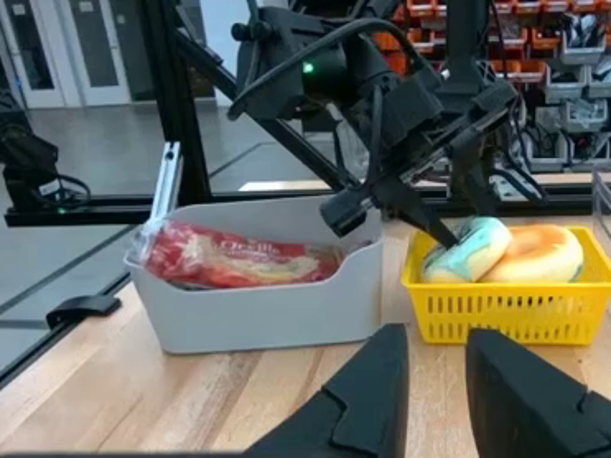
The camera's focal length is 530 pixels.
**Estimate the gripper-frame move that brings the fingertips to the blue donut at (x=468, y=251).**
5.1cm to the right, 7.9cm down, 26.9cm forward

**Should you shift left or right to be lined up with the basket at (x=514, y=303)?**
Right

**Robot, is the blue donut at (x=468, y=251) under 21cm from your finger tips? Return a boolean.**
False

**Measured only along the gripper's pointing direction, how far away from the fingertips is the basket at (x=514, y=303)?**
24.4cm

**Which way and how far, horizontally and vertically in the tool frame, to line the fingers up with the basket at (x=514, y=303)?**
8.2cm to the right, 10.9cm down

